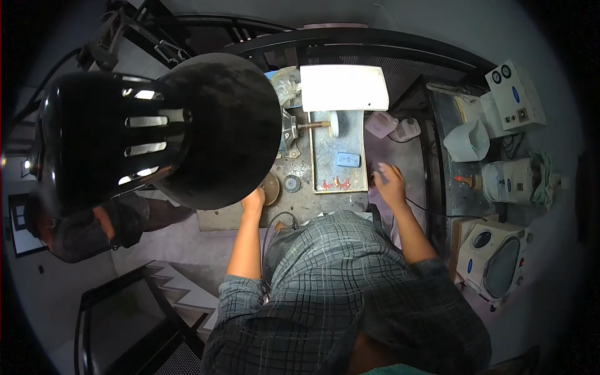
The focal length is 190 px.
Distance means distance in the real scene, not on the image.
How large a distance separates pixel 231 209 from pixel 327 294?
0.566 meters

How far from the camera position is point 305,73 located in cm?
35.3

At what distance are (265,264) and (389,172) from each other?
43.8 cm

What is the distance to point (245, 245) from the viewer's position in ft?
1.551

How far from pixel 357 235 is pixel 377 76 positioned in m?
0.355

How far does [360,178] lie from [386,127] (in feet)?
2.347

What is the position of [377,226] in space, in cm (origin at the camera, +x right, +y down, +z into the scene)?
(21.2, 7.5, 47.4)

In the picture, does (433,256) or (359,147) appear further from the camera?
(359,147)

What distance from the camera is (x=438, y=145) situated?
65.0 centimetres

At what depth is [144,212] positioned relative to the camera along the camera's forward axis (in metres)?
0.830

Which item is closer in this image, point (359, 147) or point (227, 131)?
point (227, 131)

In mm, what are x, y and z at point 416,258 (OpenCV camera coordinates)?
(309, 157, 408)

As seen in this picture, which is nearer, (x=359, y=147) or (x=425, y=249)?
(x=425, y=249)

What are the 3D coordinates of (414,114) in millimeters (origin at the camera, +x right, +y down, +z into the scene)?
(887, -625, 1148)

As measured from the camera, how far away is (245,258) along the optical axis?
0.457 m

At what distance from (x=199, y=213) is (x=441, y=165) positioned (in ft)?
3.489

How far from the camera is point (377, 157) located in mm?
1466

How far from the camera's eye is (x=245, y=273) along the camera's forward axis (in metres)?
0.433

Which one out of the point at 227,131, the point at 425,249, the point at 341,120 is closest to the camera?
the point at 227,131

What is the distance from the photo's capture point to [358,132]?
0.657m

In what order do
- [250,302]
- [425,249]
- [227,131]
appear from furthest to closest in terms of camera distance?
1. [425,249]
2. [250,302]
3. [227,131]

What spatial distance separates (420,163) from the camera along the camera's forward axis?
1237 mm

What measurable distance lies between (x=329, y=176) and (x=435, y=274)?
18.93 inches
